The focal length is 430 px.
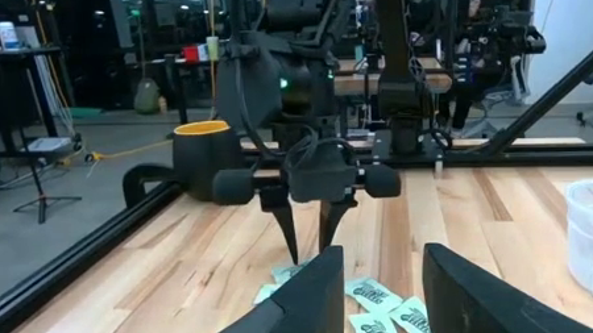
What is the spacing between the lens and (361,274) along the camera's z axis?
0.430 meters

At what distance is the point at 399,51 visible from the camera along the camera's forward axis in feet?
2.084

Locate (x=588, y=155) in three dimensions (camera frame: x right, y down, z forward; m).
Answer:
(0.497, -0.019, 0.672)

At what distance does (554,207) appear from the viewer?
0.532 m

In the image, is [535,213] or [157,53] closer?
[535,213]

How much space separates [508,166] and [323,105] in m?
0.456

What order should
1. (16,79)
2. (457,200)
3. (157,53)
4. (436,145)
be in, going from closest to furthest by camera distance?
(457,200) → (436,145) → (16,79) → (157,53)

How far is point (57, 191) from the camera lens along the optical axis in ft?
10.803

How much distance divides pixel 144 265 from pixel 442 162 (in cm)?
47.8

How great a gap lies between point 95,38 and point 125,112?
0.796m

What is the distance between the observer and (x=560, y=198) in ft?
1.826

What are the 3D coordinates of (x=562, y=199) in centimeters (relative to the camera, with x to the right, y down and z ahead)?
(37.0, 4.5, 55.1)

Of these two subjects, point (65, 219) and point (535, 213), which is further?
point (65, 219)

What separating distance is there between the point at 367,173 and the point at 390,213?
0.153 metres

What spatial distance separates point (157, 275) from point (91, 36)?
4718mm

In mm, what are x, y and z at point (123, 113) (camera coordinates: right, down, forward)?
(-1874, -568, 4963)

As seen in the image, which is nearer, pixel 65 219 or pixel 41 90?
pixel 65 219

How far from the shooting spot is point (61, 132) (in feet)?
13.088

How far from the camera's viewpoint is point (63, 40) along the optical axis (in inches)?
181.55

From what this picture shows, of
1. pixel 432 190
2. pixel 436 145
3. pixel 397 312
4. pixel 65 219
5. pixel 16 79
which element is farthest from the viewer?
pixel 16 79

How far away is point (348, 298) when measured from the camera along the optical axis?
0.393 meters

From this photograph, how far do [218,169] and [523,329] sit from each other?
0.603m

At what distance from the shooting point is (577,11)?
10.542 feet
